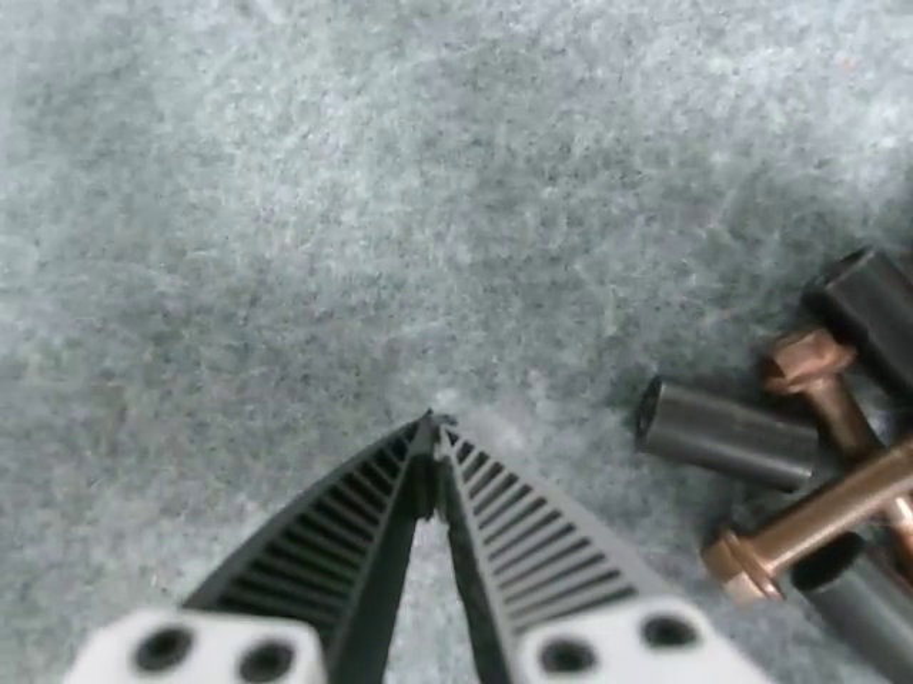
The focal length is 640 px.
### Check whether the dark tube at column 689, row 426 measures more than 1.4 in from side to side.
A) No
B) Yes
A

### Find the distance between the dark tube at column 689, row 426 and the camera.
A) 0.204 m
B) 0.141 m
B

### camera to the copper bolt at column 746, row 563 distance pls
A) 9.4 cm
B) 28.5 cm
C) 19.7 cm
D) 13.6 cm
D

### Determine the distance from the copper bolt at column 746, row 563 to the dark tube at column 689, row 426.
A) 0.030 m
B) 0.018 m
A

